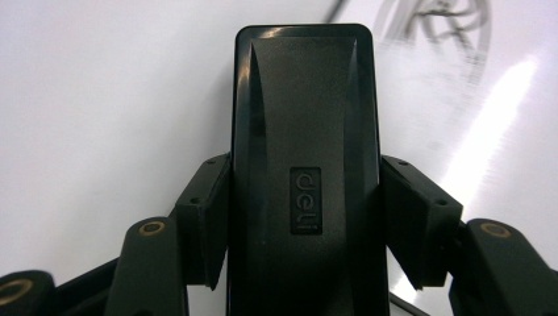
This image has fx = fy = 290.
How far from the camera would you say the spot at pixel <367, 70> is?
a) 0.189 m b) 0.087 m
b)
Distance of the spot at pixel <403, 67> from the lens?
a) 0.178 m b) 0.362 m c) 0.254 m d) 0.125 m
d)
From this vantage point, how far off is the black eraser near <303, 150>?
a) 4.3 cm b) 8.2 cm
b)
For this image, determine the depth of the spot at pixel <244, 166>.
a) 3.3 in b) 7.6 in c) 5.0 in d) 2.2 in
a)
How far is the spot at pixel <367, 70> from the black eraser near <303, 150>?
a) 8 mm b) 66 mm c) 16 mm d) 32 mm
d)
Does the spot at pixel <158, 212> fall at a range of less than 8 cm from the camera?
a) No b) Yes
a)
